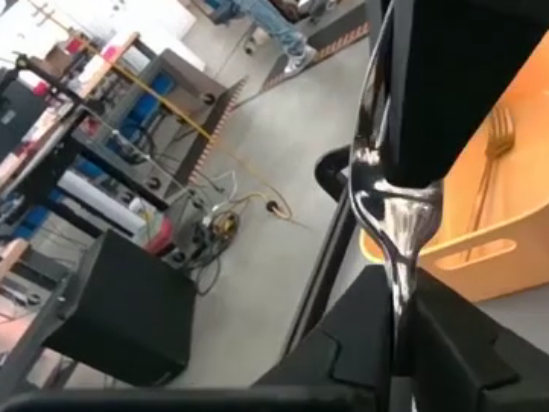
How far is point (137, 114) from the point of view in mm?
4354

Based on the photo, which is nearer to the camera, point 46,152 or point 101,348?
point 101,348

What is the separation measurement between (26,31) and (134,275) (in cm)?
366.5

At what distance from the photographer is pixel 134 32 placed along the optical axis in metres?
4.815

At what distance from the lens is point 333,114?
2.906 meters

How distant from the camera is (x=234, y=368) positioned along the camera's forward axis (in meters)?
2.074

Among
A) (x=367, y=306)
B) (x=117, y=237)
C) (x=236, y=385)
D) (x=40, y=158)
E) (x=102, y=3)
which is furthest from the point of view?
(x=102, y=3)

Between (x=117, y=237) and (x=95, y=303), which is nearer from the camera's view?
(x=95, y=303)

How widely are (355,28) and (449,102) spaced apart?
3.703 meters

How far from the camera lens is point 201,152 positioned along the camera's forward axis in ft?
14.185

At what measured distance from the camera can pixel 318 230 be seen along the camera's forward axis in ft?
7.392

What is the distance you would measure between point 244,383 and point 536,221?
1.887 metres

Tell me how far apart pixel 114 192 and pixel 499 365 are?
13.590ft

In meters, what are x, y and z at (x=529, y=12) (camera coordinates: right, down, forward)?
(0.043, -0.033, 0.077)

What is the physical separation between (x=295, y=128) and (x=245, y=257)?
1.013 metres

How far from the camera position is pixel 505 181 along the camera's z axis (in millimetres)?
351

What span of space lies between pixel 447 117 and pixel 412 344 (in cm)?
4.4

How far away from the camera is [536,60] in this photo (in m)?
0.353

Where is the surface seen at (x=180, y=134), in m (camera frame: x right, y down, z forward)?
(-0.847, -0.664, 4.746)

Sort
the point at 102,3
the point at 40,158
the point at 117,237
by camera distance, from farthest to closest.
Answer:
1. the point at 102,3
2. the point at 40,158
3. the point at 117,237

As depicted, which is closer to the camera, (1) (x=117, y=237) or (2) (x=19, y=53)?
(1) (x=117, y=237)

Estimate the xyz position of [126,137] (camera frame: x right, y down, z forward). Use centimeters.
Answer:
(-114.0, -54.2, 410.4)

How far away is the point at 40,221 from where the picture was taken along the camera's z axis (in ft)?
11.421
